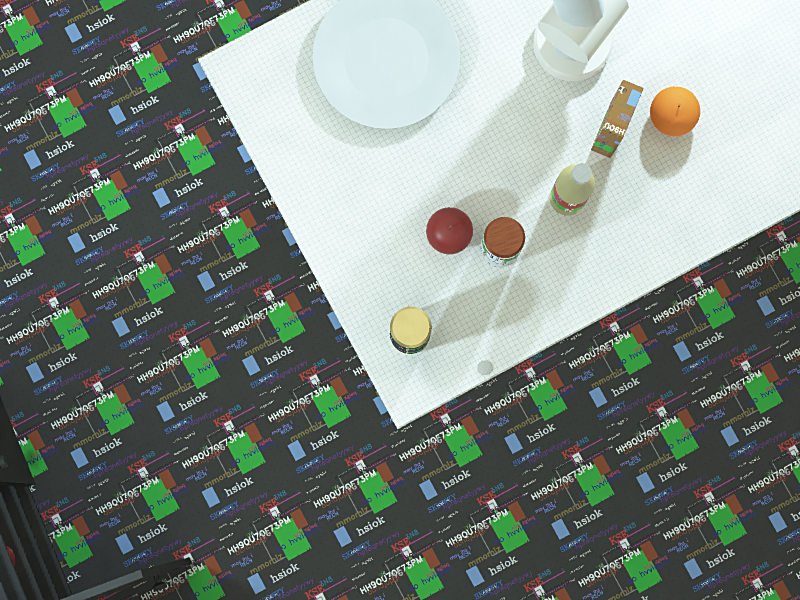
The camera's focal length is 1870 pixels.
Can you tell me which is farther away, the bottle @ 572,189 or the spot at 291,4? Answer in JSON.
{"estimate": "spot at 291,4"}
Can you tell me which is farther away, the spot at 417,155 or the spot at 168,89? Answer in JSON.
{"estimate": "spot at 168,89"}
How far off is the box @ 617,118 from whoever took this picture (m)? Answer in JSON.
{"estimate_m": 2.93}
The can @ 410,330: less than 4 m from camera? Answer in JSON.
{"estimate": true}
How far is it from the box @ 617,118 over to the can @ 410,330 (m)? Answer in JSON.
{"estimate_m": 0.46}
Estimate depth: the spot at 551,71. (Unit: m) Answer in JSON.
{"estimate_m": 3.09}
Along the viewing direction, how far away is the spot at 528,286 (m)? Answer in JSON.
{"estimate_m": 3.07}
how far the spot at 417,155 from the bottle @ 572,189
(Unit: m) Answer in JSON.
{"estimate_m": 0.31}
